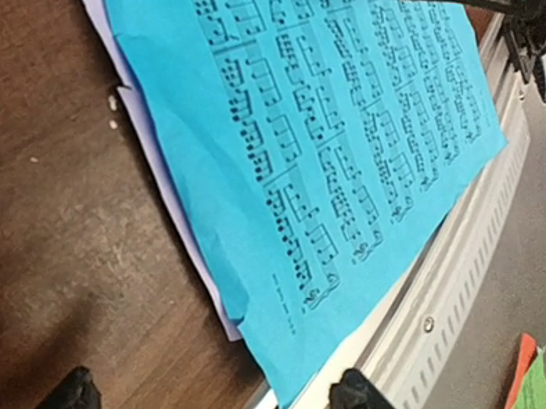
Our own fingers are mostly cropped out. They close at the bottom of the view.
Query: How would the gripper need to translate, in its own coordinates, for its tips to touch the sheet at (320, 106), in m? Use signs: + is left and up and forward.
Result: (-0.046, 0.021, 0.133)
